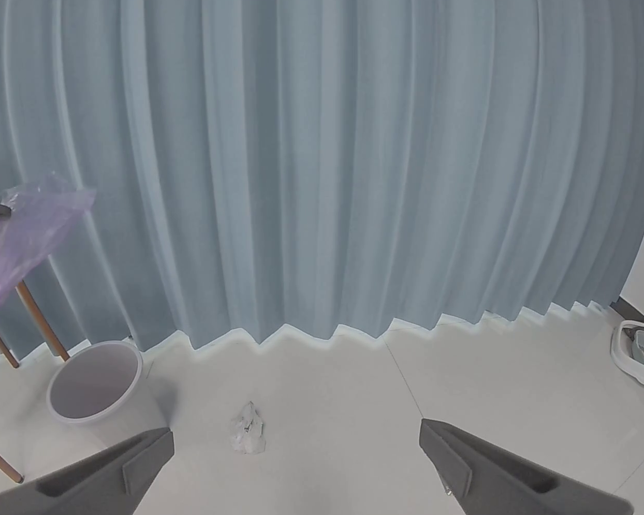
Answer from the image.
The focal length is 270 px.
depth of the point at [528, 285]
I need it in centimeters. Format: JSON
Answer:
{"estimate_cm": 83.4}
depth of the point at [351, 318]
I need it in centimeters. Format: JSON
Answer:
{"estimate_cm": 83.6}
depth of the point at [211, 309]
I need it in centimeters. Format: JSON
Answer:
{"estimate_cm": 75.0}
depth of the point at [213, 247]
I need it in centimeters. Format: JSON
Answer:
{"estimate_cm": 69.7}
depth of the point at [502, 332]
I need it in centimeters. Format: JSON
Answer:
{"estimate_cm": 83.6}
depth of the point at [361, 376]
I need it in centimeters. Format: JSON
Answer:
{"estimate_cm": 68.8}
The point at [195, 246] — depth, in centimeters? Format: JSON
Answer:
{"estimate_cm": 65.3}
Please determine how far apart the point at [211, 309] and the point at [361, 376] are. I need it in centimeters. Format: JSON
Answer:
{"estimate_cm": 48.0}
